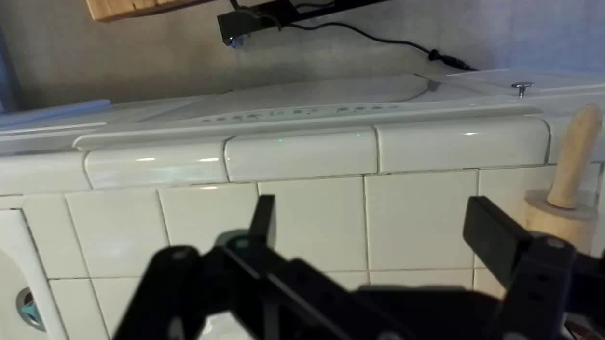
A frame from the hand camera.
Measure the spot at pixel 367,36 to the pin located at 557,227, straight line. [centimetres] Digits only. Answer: 52.8
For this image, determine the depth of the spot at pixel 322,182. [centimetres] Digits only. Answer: 36.7
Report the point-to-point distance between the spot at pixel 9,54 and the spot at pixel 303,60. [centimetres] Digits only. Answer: 66.0
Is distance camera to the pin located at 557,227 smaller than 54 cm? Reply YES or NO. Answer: YES
